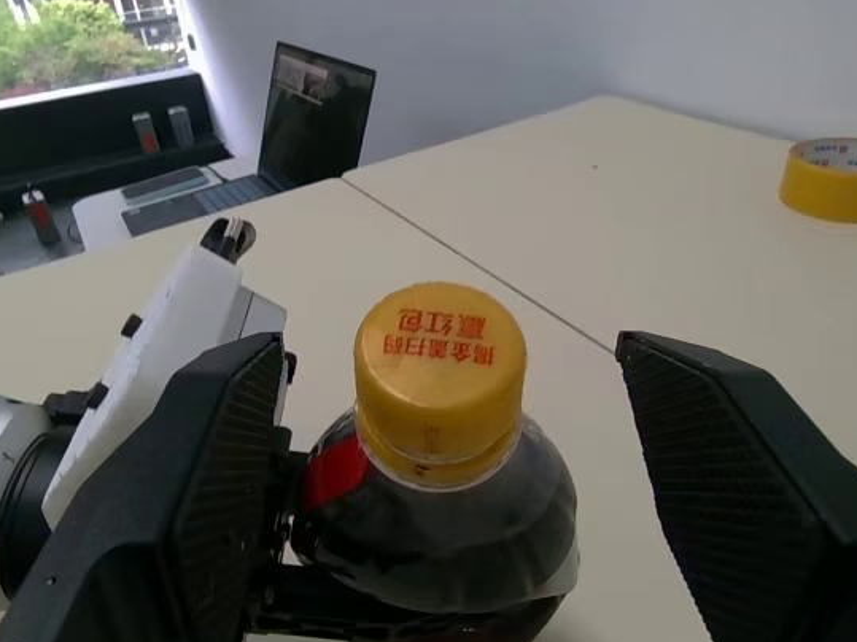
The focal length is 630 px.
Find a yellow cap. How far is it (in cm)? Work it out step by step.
Position in the image: (438, 347)
Opposite edges: (440, 283), (440, 485)
Size in pixels = 485 - 283 = 202 px
Real size ≈ 3.1 cm
Distance = focal length * real size / size in pixels = 630 * 3.1 / 202 = 9.7 cm
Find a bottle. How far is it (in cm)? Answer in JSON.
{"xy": [438, 495], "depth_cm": 10.3}
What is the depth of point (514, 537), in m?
0.107
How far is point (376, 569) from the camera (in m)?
0.110
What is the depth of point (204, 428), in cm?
6.9
